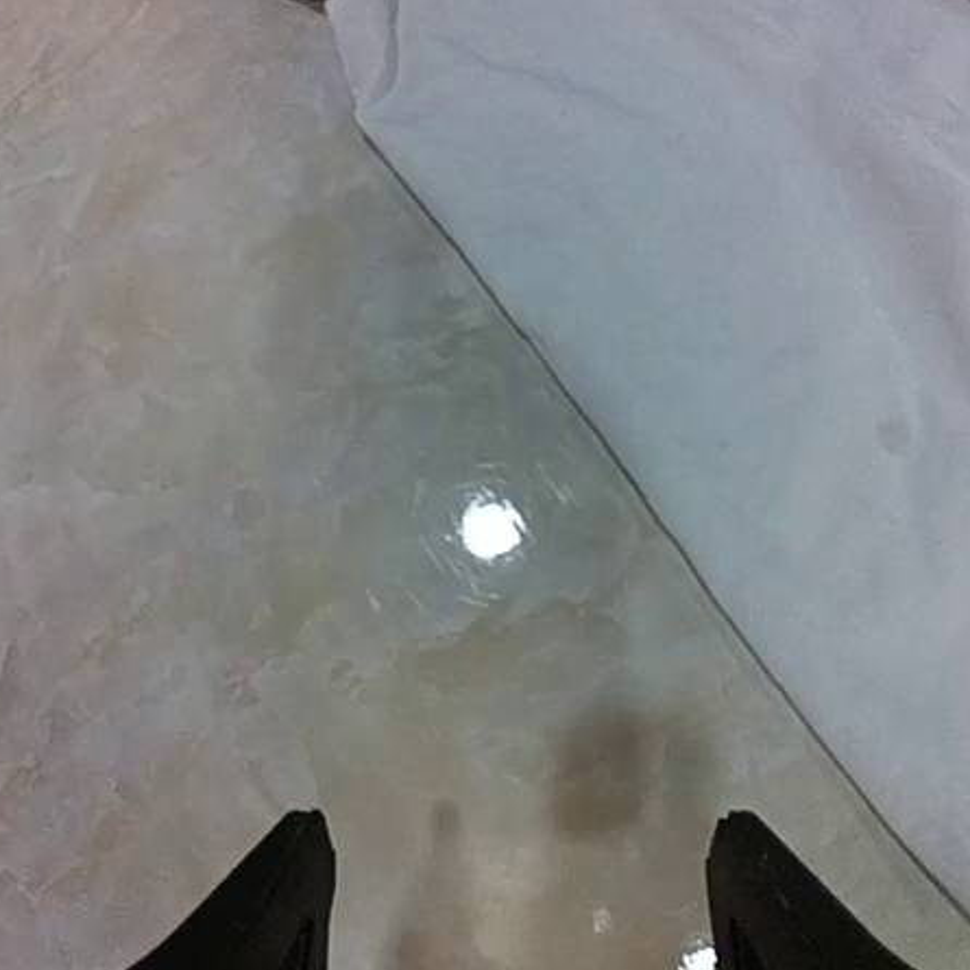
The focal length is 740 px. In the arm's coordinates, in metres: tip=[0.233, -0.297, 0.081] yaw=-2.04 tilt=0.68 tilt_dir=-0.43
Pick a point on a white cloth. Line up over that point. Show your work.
White cloth: at (781, 203)
Spot straight below the gripper: (528, 769)
Error right in the image ≈ 0.075 m
Error up in the image ≈ 0.155 m
Image right, in the arm's axes = (cos(yaw), sin(yaw)) = (cos(-2.04), sin(-2.04)) = (-0.452, -0.892)
Image up, in the arm's axes = (-sin(yaw), cos(yaw)) = (0.892, -0.452)
Move = error right * image right + error up * image up = 0.075 * (-0.452, -0.892) + 0.155 * (0.892, -0.452) = (0.104, -0.137) m
Target = tip + move = (0.233, -0.297) + (0.104, -0.137) = (0.337, -0.434) m
Length of the move = sqrt(0.104^2 + (-0.137)^2) = 0.172 m
Lined up before the move (within 0.02 m)? 0.172 >= 0.02, so no
